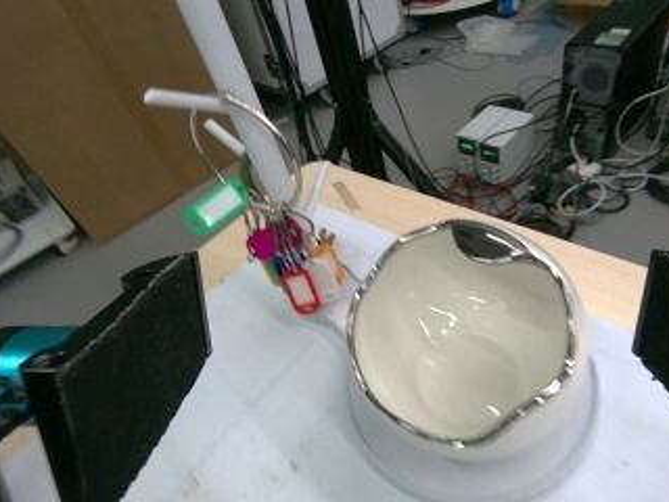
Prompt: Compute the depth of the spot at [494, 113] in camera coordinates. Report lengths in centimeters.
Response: roughly 143.1cm

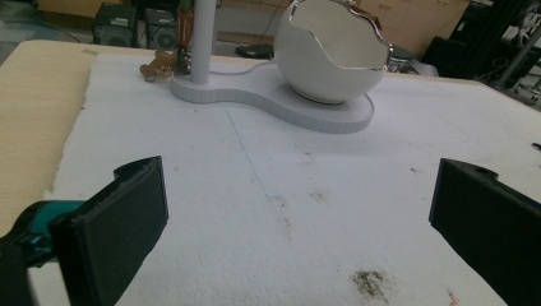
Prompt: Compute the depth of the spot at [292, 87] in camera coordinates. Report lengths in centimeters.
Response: roughly 33.2cm

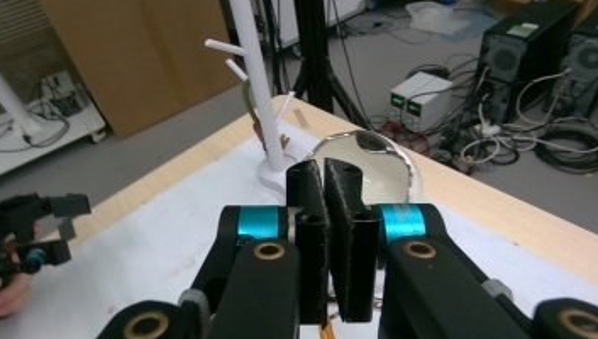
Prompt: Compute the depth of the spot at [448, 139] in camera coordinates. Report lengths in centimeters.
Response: roughly 145.4cm

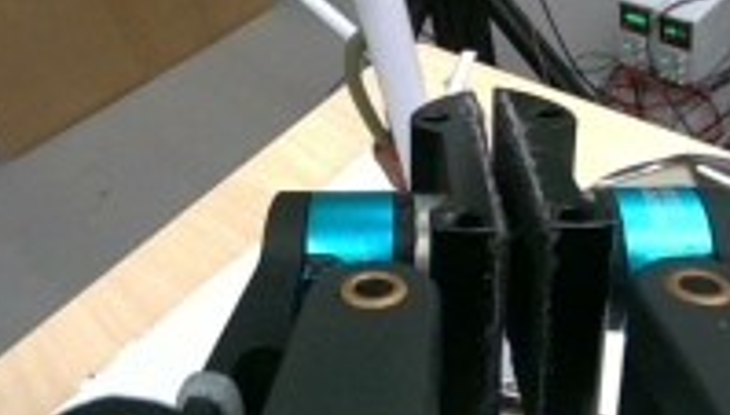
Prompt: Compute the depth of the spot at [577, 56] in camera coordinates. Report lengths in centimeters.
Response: roughly 160.0cm

